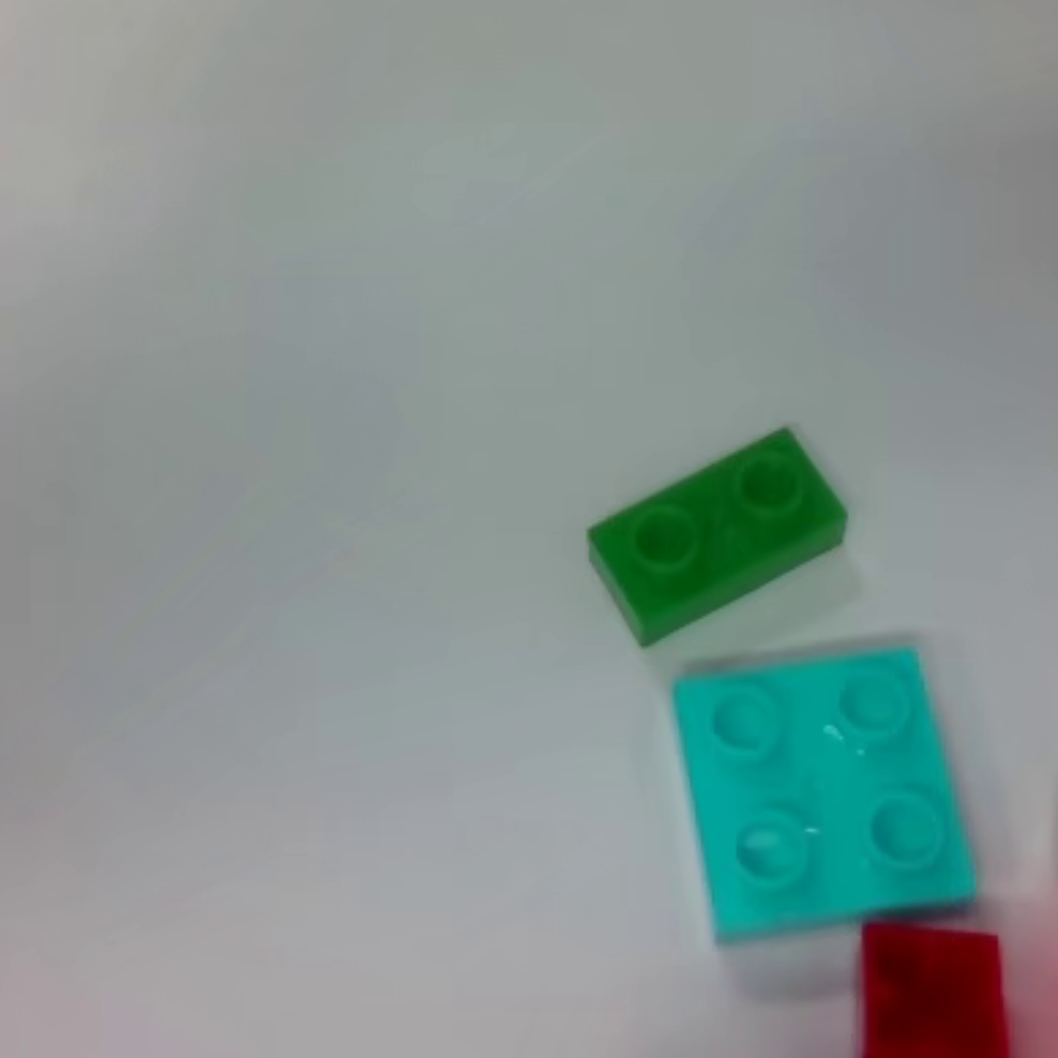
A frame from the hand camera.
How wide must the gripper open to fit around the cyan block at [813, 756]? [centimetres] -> 3.1
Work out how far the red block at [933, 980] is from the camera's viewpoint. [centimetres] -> 19.1
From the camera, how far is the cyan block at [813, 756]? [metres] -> 0.202
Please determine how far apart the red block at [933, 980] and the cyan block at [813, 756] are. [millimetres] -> 28
